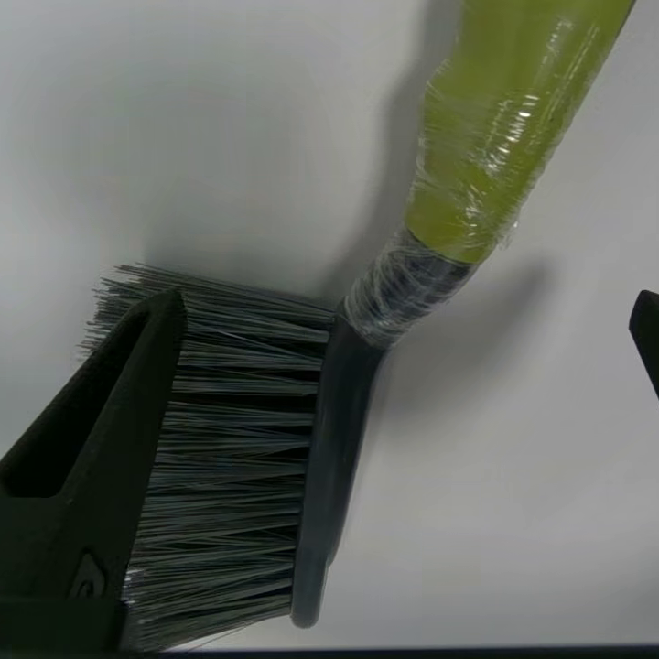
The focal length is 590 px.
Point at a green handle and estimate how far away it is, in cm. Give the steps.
Position in the image: (507, 88)
Edge pixels: (436, 72), (559, 140)
Size in the image = sqrt((559 - 436)^2 + (140 - 72)^2) = 141 px
Physical size: about 2.7 cm
Depth = focal length * physical size / size in the image = 590 * 2.7 / 141 = 11.3 cm
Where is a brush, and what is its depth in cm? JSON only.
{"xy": [243, 515], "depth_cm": 16.2}
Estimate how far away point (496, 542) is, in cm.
23.4
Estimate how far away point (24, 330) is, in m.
0.190
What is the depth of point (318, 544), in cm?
16.8
